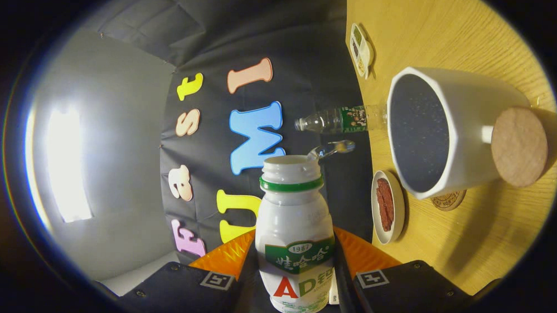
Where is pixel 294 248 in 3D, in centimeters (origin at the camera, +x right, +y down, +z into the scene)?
(0.8, 6.1, 9.4)

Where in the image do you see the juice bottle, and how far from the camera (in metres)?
(296,244), 0.094 metres

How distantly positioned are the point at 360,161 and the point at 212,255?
602 mm

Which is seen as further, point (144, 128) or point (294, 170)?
point (144, 128)

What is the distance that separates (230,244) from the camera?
0.11 m

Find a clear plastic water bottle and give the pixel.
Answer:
(335, 120)

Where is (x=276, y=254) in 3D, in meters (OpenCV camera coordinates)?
(-0.003, 0.068, 0.096)

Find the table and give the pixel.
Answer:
[439, 21]

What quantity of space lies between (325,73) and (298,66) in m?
0.14

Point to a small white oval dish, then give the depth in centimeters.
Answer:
(387,206), 27.3 centimeters

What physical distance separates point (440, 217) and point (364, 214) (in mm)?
481

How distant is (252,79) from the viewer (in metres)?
0.85

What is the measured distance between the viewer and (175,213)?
1.02 m

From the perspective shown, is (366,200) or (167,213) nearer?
(366,200)

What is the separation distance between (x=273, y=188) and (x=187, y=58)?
1313mm

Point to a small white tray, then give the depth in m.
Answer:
[360,50], 0.339 m

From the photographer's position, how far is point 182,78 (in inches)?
42.20

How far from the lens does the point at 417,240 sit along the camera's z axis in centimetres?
17.7

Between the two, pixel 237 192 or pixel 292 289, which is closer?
pixel 292 289

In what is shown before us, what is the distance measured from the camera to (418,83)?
70mm

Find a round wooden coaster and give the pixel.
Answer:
(448, 201)

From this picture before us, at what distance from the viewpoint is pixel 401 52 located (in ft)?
0.57

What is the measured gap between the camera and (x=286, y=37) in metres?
0.78
